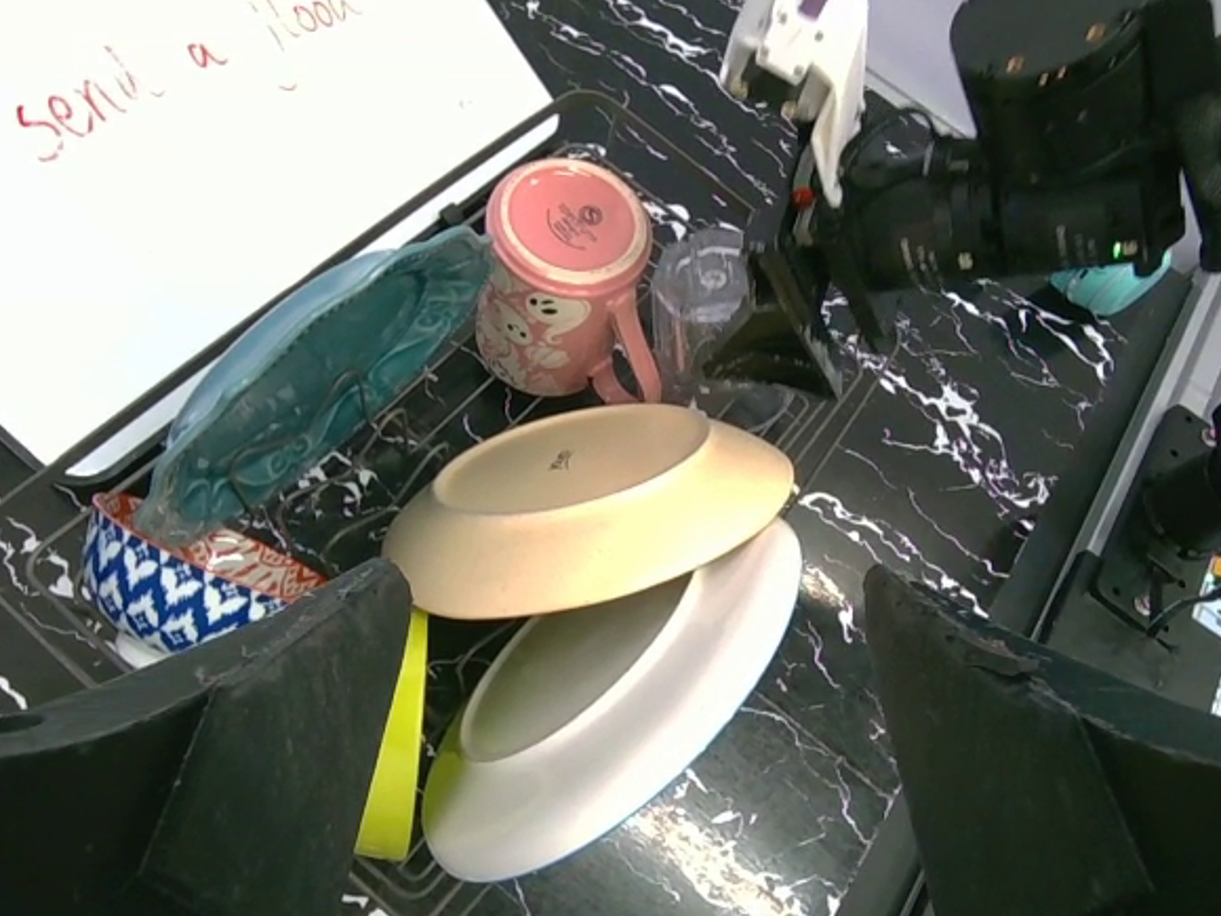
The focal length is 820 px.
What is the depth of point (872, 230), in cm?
34.2
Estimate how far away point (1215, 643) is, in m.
0.566
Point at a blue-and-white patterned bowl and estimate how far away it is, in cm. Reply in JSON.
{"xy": [179, 596], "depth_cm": 32.5}
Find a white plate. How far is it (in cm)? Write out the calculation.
Position in the image: (601, 700)
Endpoints: (439, 862), (781, 520)
Size in pixels = √((781 − 439)² + (862 − 520)²) = 484 px
Physical size ≈ 18.8 cm
Depth = focal length × physical size / size in pixels = 820 × 18.8 / 484 = 31.9 cm
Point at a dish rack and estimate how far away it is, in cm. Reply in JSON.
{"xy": [331, 521], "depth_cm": 46.9}
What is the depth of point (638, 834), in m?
0.438
